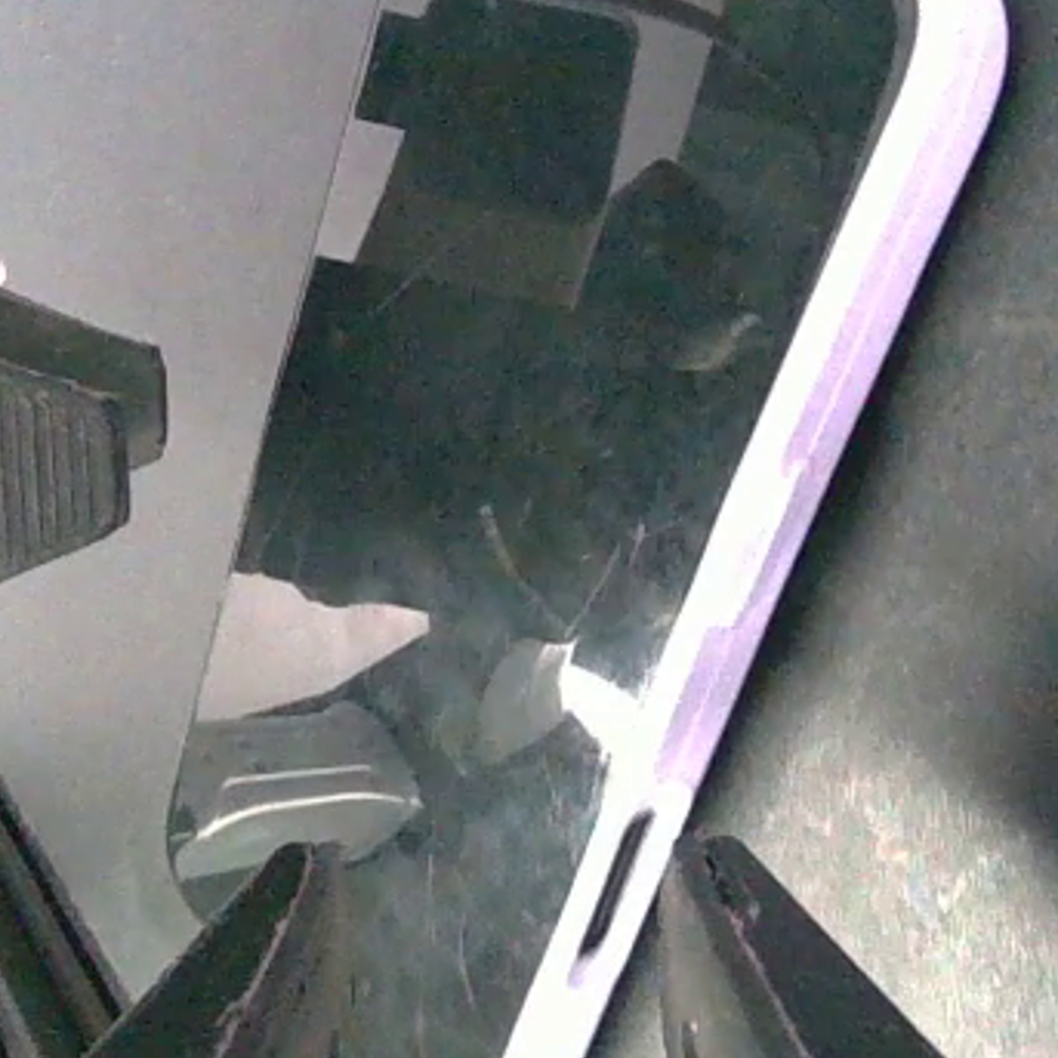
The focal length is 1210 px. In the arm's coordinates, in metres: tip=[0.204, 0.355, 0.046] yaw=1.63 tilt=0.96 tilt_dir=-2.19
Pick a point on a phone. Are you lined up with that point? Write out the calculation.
Phone: pixel (664, 124)
Going straight down, the gripper lands at: (794, 834)
Gap right in the picture ≈ -0.003 m
Gap up in the picture ≈ 0.070 m
Picture right, in the arm's axes = (cos(yaw), sin(yaw)) = (cos(1.63), sin(1.63)) = (-0.059, 0.998)
Picture up, in the arm's axes = (-sin(yaw), cos(yaw)) = (-0.998, -0.059)
Move = gap right · picture right + gap up · picture up = -0.003 · (-0.059, 0.998) + 0.070 · (-0.998, -0.059) = (-0.070, -0.007) m
Target = tip + move = (0.204, 0.355) + (-0.070, -0.007) = (0.134, 0.348) m
Length of the move = √((-0.070)² + (-0.007)²) = 0.070 m
Lined up (within 0.02 m)? 0.070 ≥ 0.02, so no
